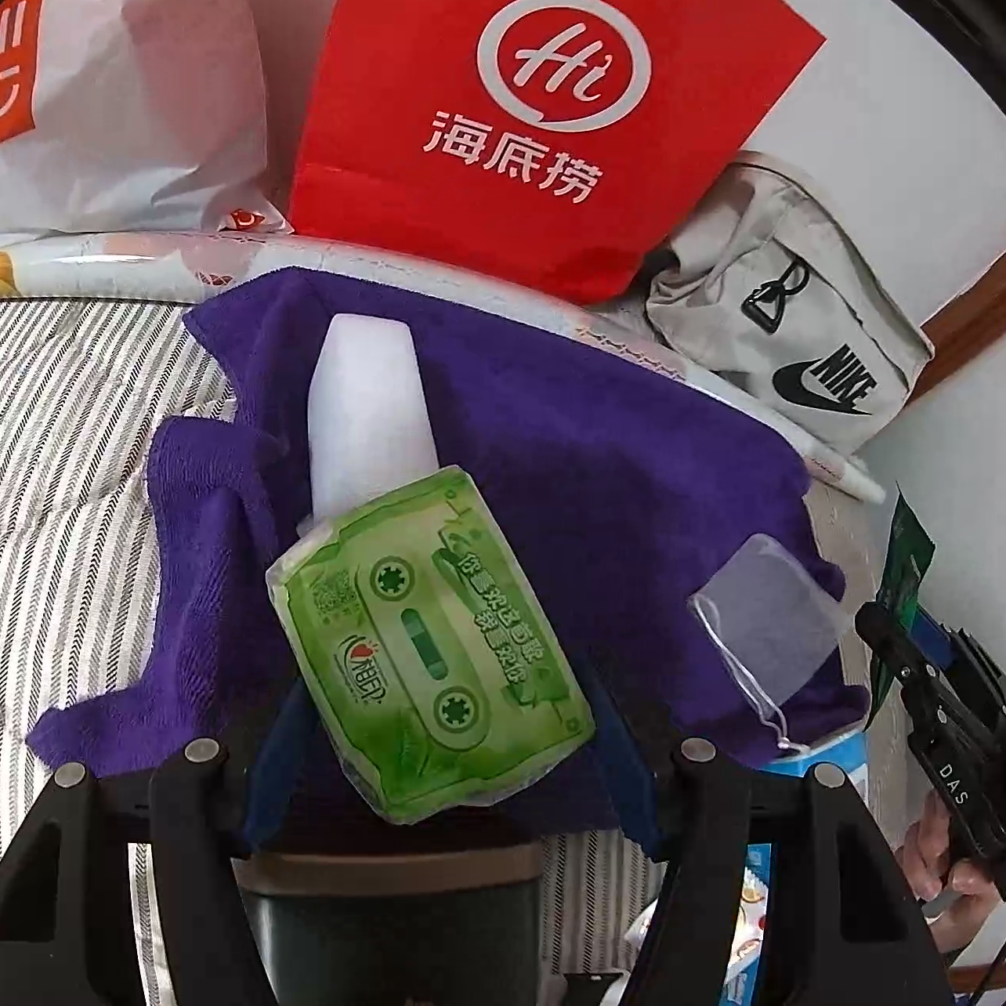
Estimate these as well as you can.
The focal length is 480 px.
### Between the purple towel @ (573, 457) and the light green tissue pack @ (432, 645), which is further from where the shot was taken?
the purple towel

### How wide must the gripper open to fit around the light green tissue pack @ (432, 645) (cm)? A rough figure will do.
5cm

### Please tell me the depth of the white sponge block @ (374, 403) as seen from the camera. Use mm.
142mm

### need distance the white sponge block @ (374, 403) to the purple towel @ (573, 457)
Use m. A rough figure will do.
0.13m

